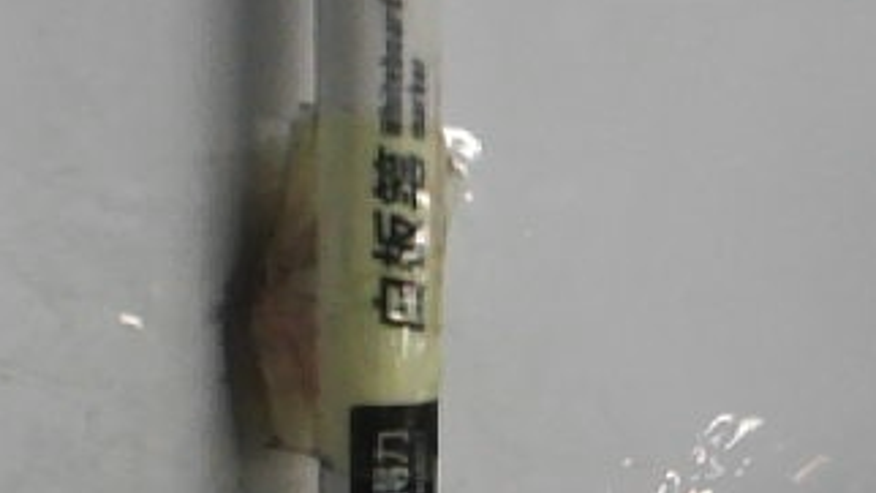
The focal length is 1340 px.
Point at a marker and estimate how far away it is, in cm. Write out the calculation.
Location: (379, 23)
Opposite edges: (319, 343), (439, 343)
Size in pixels = 439 - 319 = 120 px
Real size ≈ 1.4 cm
Depth = focal length × real size / size in pixels = 1340 × 1.4 / 120 = 15.6 cm
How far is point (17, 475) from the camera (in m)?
0.154
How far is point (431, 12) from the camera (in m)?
0.148
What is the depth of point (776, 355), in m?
0.236
